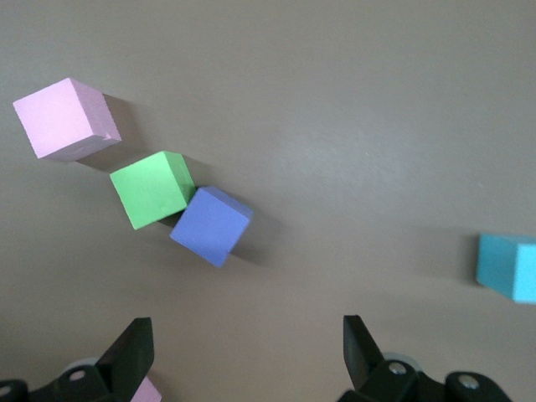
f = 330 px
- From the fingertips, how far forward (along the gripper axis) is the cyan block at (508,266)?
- 6.5 inches
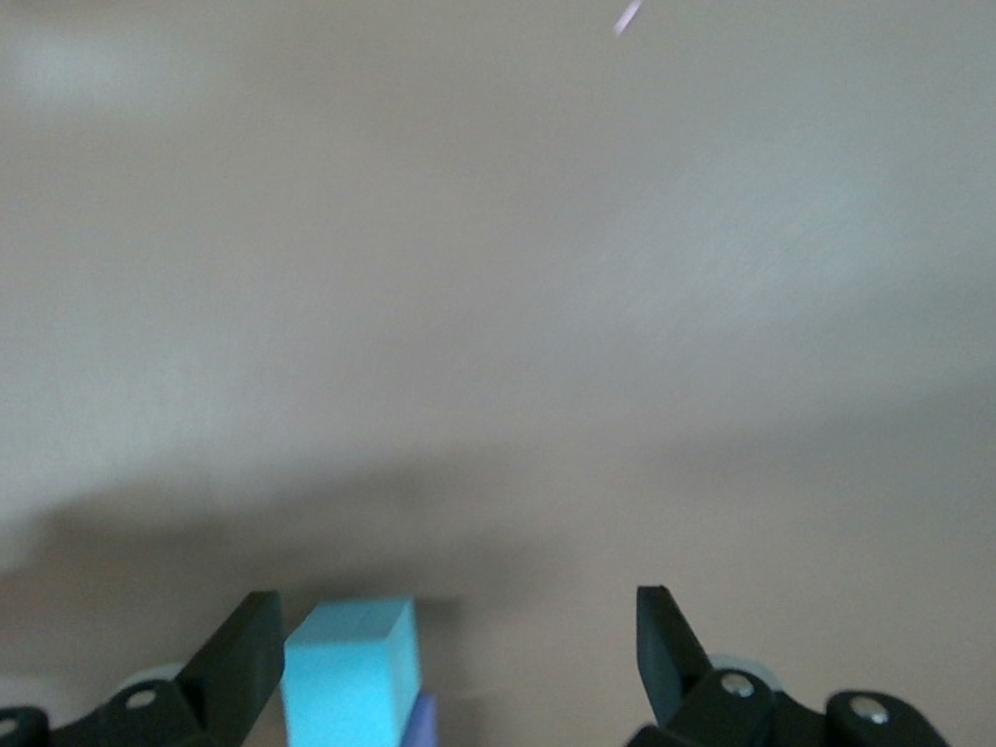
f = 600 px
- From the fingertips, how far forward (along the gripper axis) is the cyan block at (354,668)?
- 5.3 inches
